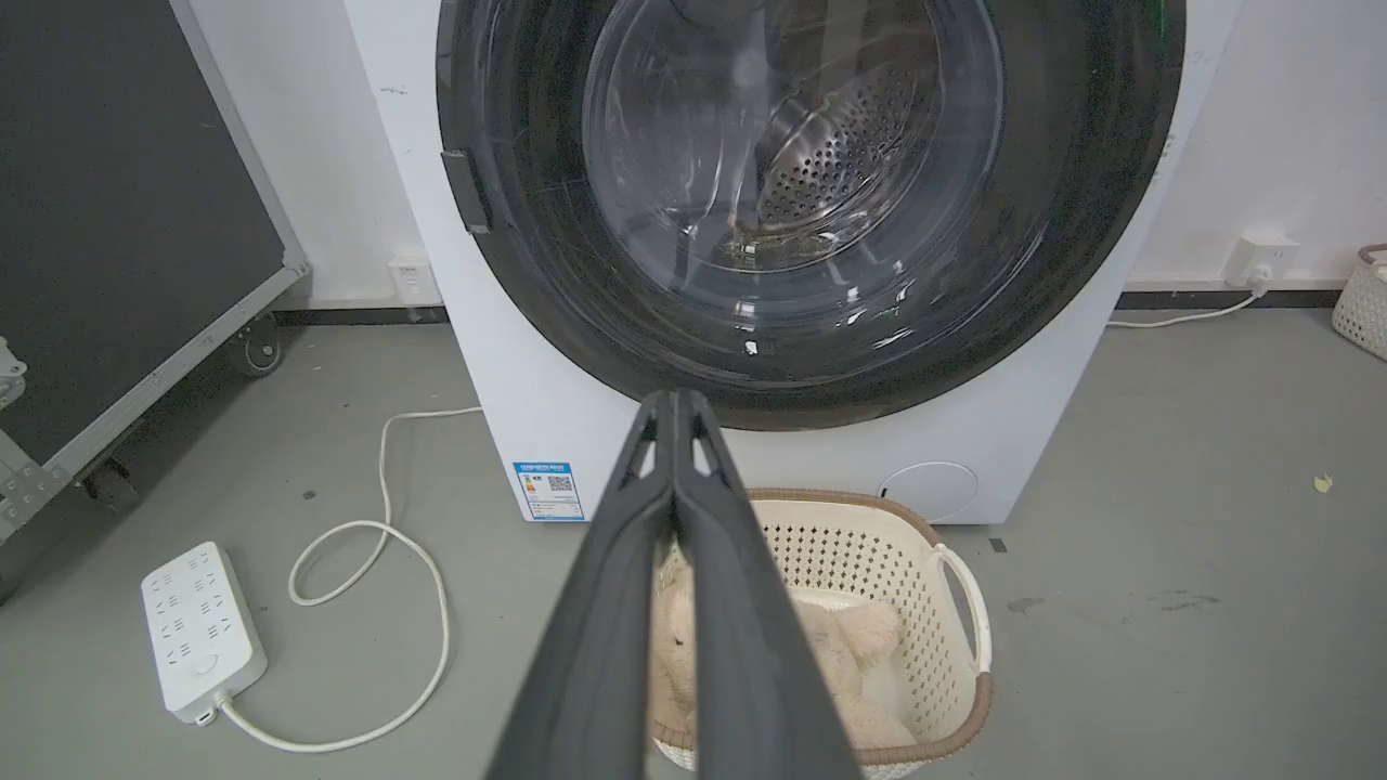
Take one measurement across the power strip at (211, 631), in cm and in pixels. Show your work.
Physical span ≈ 11.3 cm
Edge pixels: (154, 652), (250, 617)
Apparent span = √((250 - 154)² + (652 - 617)²) = 102 px
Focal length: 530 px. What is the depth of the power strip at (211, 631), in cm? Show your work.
Distance = focal length · physical span / apparent span = 530 · 11.3 / 102 = 58.7 cm
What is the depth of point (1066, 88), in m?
0.334
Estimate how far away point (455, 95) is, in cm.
35.4
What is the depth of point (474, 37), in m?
0.338
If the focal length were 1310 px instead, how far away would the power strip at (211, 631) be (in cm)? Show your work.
Distance = focal length · physical span / apparent span = 1310 · 11.3 / 102 = 145.1 cm
